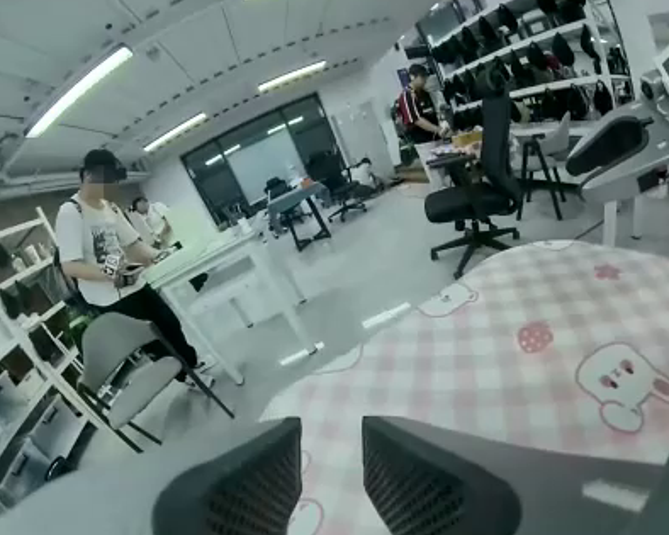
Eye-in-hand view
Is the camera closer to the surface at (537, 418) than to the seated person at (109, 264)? Yep.
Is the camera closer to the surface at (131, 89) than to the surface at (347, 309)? Nope.
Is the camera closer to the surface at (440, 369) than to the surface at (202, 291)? Yep.
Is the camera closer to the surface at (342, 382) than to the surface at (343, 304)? Yep.
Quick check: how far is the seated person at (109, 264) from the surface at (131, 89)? About 101.9 inches, straight-line.
